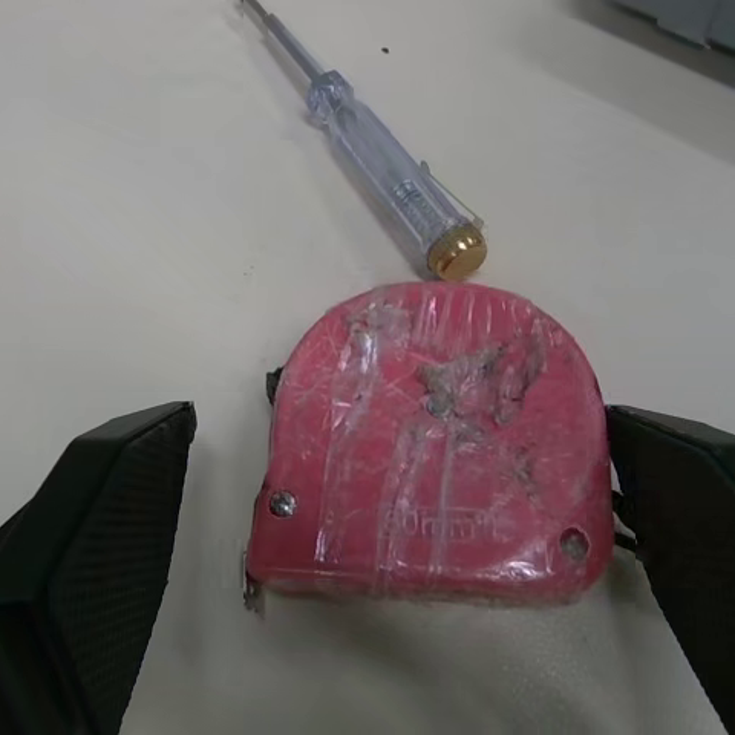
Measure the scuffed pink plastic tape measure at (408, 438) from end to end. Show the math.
Actual span ≈ 5.1 cm
Endpoints: (271, 432), (608, 449)
Apparent span = √((608 − 271)² + (449 − 432)²) = 337 px
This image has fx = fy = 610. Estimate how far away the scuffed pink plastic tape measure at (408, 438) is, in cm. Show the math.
Distance from the camera = focal length × actual span ÷ apparent span = 610 × 5.1 ÷ 337 = 9.2 cm
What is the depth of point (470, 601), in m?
0.089
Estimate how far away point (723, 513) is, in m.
0.069
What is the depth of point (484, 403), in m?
0.095
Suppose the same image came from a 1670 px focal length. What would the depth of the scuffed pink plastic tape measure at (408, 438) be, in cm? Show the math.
Distance from the camera = focal length × actual span ÷ apparent span = 1670 × 5.1 ÷ 337 = 25.3 cm
